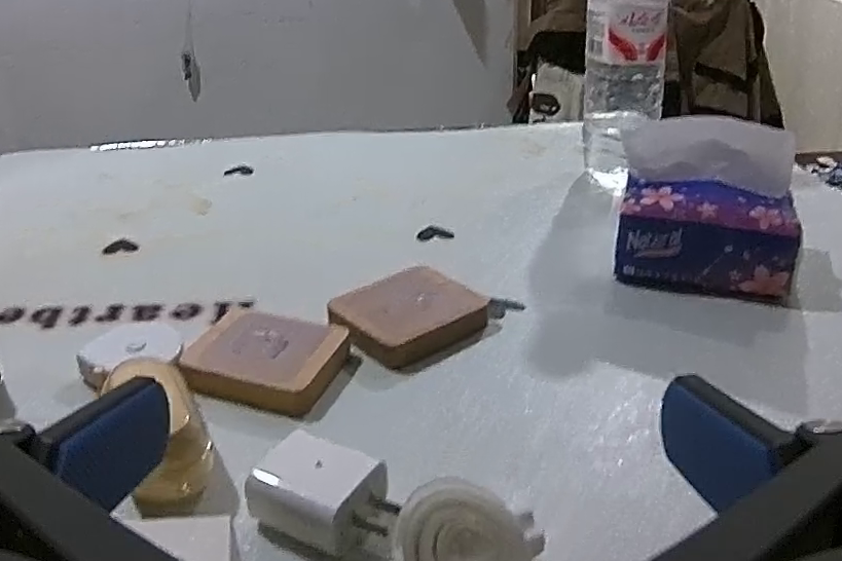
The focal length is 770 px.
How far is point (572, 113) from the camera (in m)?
1.30
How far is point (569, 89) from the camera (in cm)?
130.6
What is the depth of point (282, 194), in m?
0.64
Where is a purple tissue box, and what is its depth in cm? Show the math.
Pixel: (682, 233)
Opposite edges: (703, 289), (715, 181)
Size in the image = √((715 - 703)² + (289 - 181)²) = 109 px
True size ≈ 7.0 cm
Depth = focal length × true size / size in the image = 770 × 7.0 / 109 = 49.4 cm
